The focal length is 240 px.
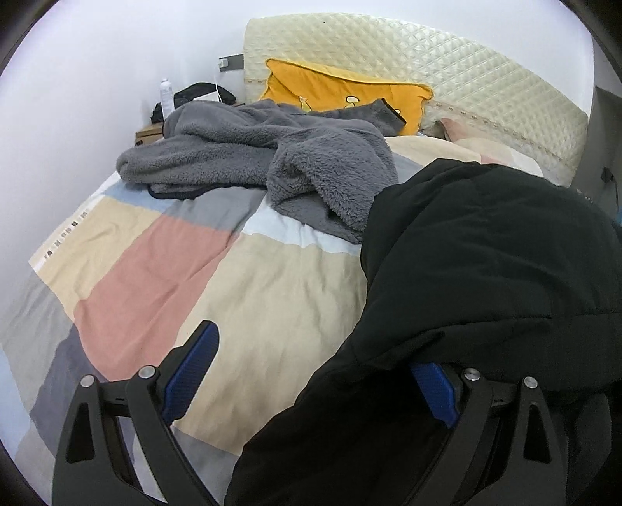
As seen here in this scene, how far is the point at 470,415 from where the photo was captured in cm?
4.7

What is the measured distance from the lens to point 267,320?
0.21 metres

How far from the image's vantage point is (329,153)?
296 millimetres

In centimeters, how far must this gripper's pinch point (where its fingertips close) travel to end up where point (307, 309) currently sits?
9.0

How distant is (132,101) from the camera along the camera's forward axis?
28.09 inches

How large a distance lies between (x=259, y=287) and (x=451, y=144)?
22.75 inches

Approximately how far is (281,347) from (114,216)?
15.45 inches

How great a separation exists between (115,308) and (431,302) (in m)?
0.29

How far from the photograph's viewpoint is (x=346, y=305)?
0.737 feet

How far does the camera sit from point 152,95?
818mm

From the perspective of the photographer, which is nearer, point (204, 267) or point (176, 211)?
point (204, 267)

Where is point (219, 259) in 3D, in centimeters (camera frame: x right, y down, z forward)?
(-10.5, 0.3, 26.9)

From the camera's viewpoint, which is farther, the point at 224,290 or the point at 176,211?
the point at 176,211

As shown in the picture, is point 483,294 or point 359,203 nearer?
point 483,294

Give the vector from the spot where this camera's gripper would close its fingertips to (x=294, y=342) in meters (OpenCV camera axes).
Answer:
(-0.012, 0.037, 0.060)

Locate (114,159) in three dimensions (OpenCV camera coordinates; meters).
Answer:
(-0.886, -0.441, 0.751)

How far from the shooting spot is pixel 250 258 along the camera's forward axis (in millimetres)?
270

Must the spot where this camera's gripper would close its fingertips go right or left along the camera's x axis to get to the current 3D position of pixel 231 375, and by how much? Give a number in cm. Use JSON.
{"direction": "left", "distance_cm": 6.0}

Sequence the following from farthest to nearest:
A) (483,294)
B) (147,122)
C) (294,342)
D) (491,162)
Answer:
(147,122), (491,162), (294,342), (483,294)

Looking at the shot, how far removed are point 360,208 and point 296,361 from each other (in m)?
0.19

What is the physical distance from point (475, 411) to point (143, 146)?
595mm

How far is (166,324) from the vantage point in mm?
191

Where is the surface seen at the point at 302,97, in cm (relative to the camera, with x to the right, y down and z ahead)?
(-2.4, -56.2, 71.5)

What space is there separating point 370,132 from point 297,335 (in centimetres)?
37.6

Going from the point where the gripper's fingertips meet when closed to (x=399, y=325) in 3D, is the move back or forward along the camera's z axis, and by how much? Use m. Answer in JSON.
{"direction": "back", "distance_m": 0.040}

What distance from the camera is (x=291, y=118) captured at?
1.672ft

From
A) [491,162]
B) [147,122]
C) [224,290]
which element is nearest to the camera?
[224,290]
